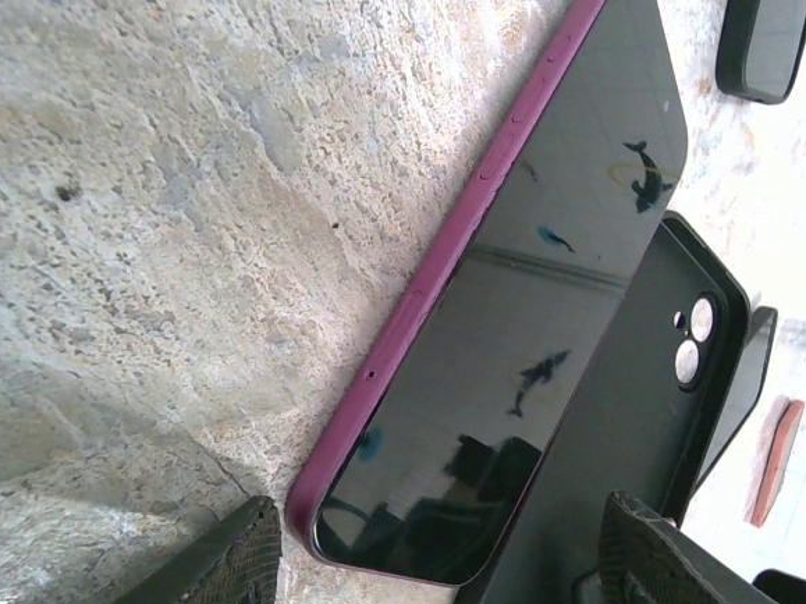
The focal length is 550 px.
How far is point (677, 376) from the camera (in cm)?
20.6
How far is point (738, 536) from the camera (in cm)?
58.6
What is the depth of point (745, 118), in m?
0.235
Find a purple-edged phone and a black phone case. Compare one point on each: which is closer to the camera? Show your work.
Purple-edged phone: pixel (409, 486), depth: about 11.1 cm
Black phone case: pixel (635, 430), depth: about 19.3 cm
Compare the depths: 11.1 < 19.3
Closer to the camera: purple-edged phone
